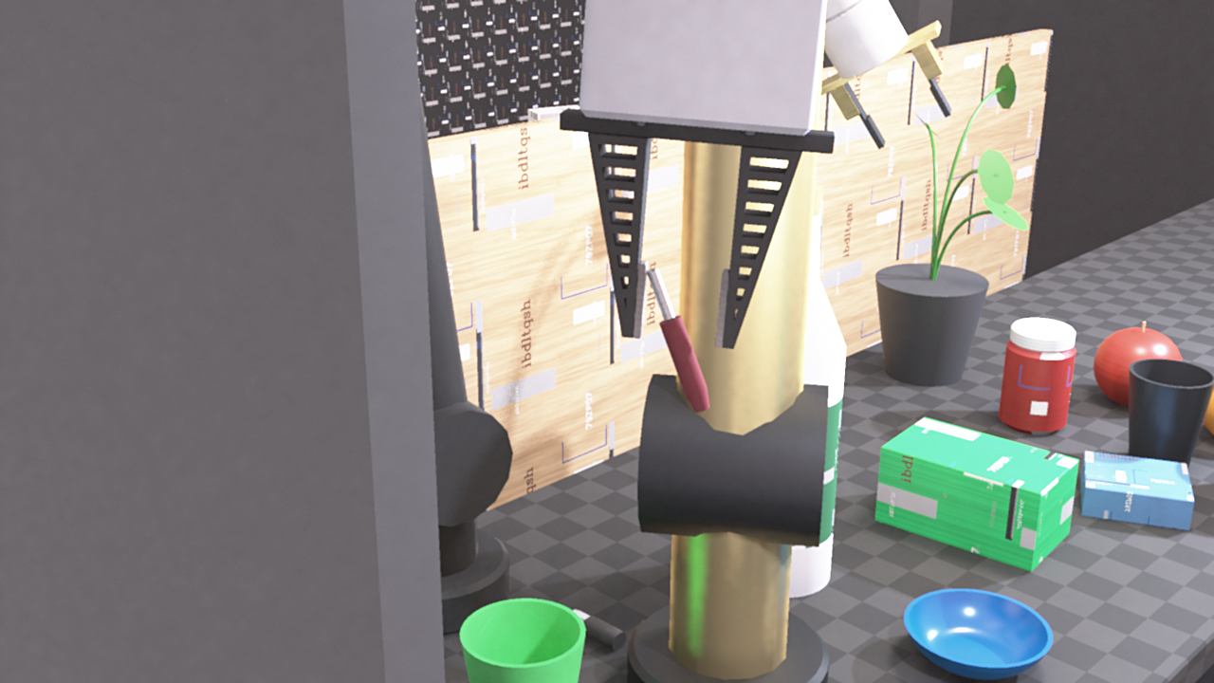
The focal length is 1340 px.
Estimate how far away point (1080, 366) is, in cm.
143.9
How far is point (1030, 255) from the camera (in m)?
4.807
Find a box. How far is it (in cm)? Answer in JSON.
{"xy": [1136, 490], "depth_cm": 110.0}
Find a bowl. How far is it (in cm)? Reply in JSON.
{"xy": [977, 633], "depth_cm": 94.1}
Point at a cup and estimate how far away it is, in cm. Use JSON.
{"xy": [1167, 408], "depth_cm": 115.9}
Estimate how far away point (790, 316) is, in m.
0.768
